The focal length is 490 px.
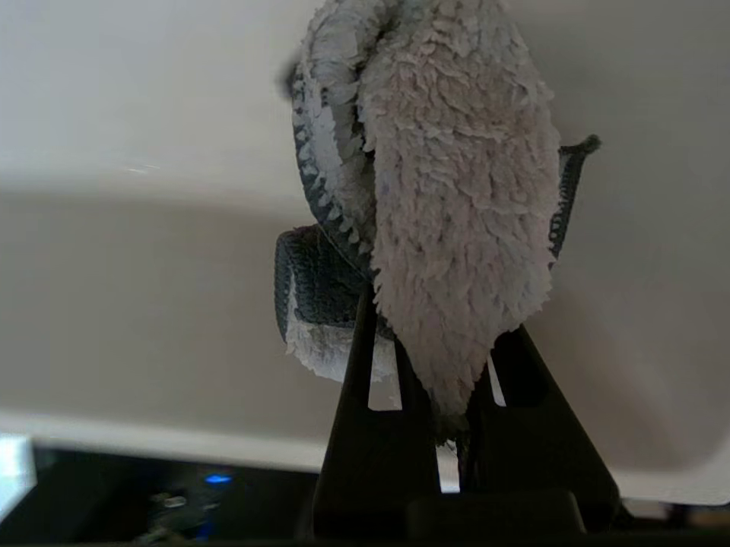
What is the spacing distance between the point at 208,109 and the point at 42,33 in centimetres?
8.4

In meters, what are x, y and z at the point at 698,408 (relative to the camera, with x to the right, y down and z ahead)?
(0.109, 0.044, 0.153)

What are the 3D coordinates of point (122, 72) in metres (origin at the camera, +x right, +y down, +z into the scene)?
(-0.111, -0.092, 0.230)

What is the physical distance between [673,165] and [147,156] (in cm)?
22.9

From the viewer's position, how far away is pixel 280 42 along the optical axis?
200 mm

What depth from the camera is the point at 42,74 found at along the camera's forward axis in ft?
0.786

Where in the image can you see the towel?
[452,205]

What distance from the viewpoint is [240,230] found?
23.9 cm

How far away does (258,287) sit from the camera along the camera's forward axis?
220mm

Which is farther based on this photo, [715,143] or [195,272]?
[195,272]

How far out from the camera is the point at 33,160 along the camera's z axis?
266 millimetres

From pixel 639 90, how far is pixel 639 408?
110mm

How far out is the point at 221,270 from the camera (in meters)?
0.228

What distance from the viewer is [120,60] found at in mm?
227

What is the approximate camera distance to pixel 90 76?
0.234 meters

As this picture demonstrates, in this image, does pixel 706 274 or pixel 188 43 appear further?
pixel 188 43

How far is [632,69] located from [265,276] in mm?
162
